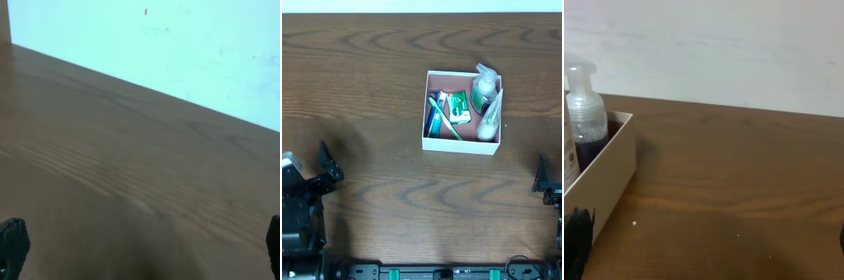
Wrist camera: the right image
[request] how far left-right is the pump bottle at 586,116 relative to the hand
A rough figure will do. Reply in plain English.
[reply] The lateral move that lines the hand up with the pump bottle at 586,116 is 14 cm left.
[request] How far is it, along the gripper's heading, from the fingertips to the pump bottle at 586,116? A rough figure will do. Reply in plain English.
[reply] Along the gripper's pointing direction, the pump bottle at 586,116 lies ahead of the fingertips by 18 cm.
